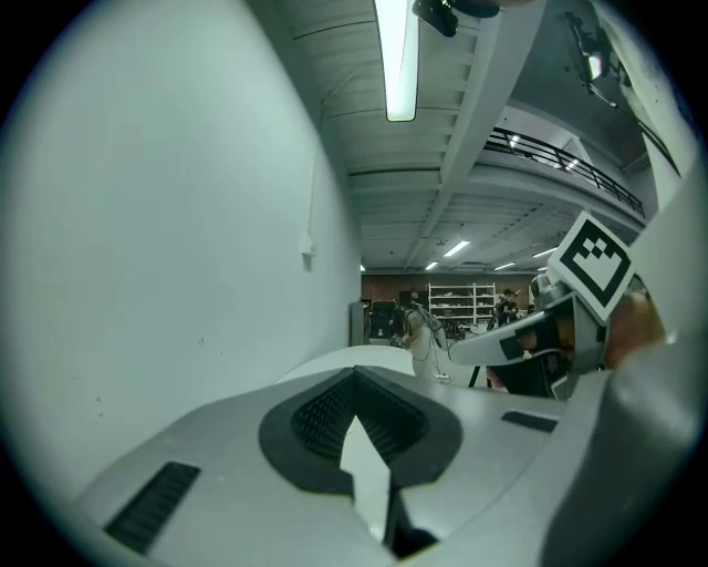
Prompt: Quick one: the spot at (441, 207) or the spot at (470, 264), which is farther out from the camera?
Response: the spot at (470, 264)

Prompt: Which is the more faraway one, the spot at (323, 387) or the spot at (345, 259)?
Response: the spot at (345, 259)

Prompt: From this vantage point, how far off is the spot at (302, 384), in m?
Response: 0.08 m

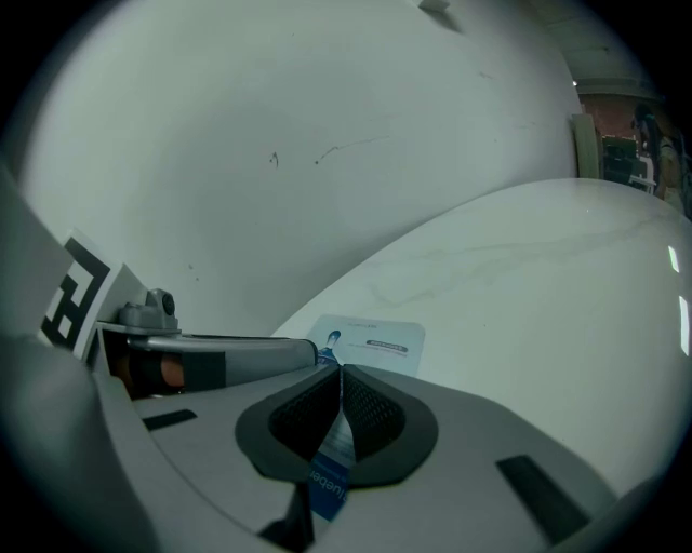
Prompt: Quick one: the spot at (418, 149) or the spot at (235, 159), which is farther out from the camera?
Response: the spot at (418, 149)

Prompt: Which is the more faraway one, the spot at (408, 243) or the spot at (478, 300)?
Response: the spot at (408, 243)

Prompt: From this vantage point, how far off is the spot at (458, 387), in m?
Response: 0.08 m

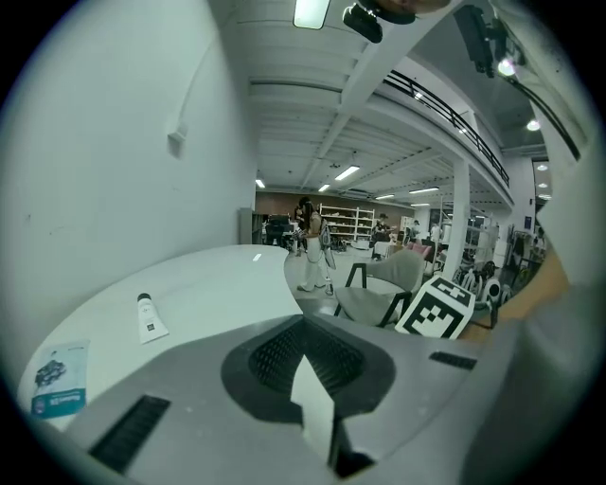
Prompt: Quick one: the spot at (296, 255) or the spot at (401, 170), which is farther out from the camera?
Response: the spot at (296, 255)

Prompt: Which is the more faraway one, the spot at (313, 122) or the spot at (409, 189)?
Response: the spot at (409, 189)

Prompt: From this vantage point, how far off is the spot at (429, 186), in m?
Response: 3.56 m

